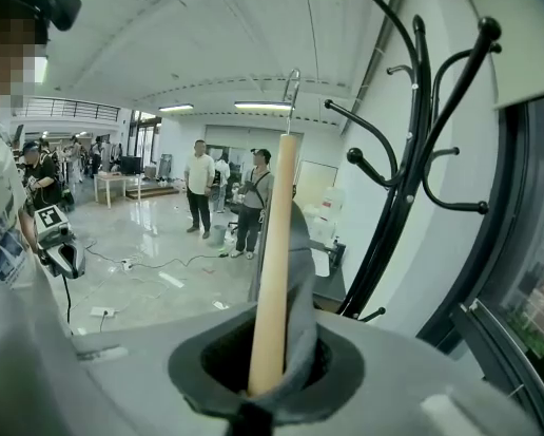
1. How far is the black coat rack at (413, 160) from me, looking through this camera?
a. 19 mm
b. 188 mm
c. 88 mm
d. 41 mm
b
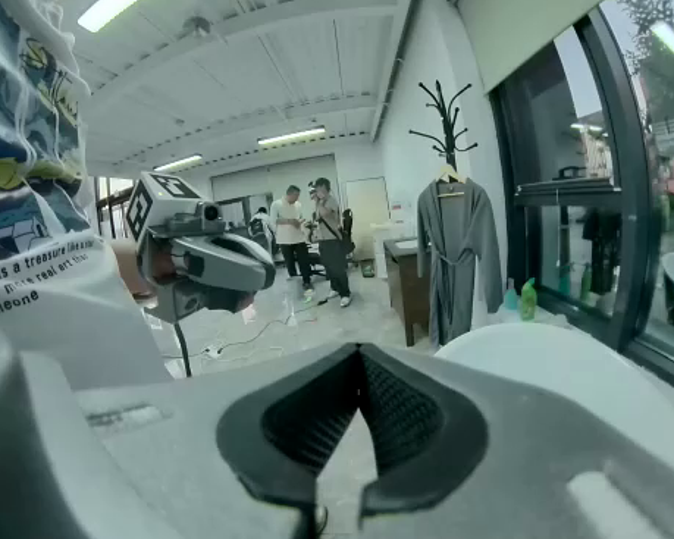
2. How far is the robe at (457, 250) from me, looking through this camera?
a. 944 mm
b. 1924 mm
a
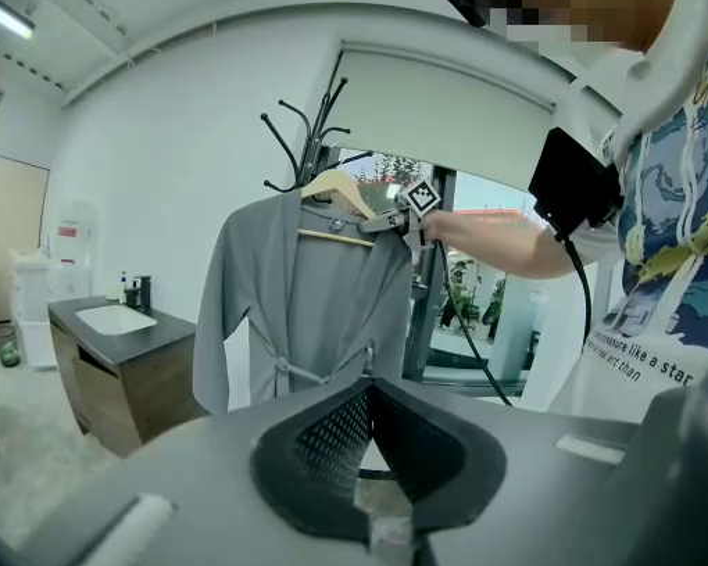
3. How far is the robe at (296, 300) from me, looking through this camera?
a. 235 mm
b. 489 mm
b
